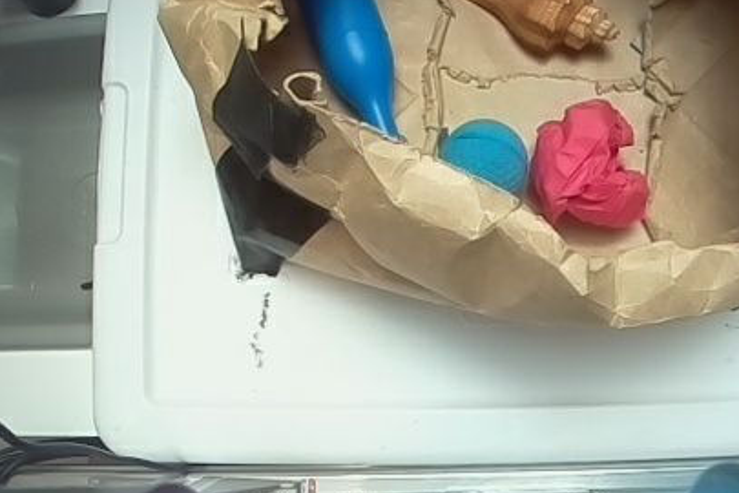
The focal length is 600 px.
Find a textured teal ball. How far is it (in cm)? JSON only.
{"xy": [484, 154], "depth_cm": 26.4}
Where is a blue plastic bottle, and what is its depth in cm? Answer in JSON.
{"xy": [340, 22], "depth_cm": 27.3}
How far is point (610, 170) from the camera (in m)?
0.260
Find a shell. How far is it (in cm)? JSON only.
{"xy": [539, 10], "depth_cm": 28.8}
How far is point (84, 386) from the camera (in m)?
0.287
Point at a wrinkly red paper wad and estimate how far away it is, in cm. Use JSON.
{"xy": [590, 165], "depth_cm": 25.5}
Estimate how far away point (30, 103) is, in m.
0.299
